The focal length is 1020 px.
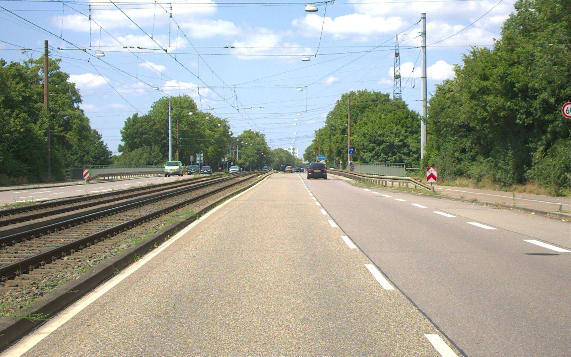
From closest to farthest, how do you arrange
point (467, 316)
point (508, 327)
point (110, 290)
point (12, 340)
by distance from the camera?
1. point (12, 340)
2. point (508, 327)
3. point (467, 316)
4. point (110, 290)

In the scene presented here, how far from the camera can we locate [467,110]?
6158 cm

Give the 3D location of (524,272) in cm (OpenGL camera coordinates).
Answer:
(344, -138, -1453)

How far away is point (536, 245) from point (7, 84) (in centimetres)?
6469

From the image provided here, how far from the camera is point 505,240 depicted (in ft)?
67.4

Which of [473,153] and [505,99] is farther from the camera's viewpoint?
[473,153]

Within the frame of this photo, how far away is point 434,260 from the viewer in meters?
16.1

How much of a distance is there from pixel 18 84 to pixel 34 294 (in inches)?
2771

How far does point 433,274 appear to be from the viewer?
45.8 feet

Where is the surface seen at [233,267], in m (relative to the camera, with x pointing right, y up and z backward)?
(-0.72, -1.33, -14.72)

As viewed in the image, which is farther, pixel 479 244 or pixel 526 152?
pixel 526 152

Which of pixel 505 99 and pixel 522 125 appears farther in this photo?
pixel 522 125

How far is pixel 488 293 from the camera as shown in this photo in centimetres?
1209

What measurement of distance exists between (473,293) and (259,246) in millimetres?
6871

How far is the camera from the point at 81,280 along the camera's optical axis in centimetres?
1198

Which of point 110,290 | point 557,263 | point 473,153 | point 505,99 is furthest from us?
point 473,153

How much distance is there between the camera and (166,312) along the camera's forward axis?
10.4 metres

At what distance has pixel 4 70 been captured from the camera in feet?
257

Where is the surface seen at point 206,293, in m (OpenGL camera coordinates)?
(-0.89, -1.37, -11.83)

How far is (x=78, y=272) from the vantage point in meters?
13.2

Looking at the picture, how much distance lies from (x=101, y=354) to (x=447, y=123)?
58509 millimetres

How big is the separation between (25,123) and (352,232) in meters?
58.9

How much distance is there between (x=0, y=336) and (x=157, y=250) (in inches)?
360
